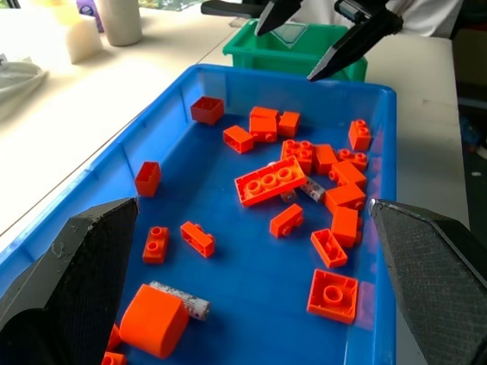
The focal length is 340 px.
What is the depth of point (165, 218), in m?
0.30
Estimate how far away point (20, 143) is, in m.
0.42
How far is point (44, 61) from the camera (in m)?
0.57
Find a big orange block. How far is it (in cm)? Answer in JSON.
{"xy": [152, 320], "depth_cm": 20.0}
